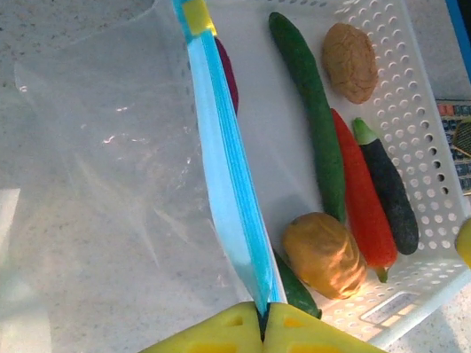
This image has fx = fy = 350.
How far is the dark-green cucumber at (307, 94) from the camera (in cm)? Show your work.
Physical size ≈ 21.6 cm
Endpoints: (284, 16), (344, 219)
Apparent size = √((344 − 284)² + (219 − 16)²) = 212 px
Distance from the camera = focal length × physical size / apparent size = 350 × 21.6 / 212 = 35.7 cm
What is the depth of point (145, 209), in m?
0.268
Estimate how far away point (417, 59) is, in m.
0.362
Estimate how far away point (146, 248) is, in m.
0.264
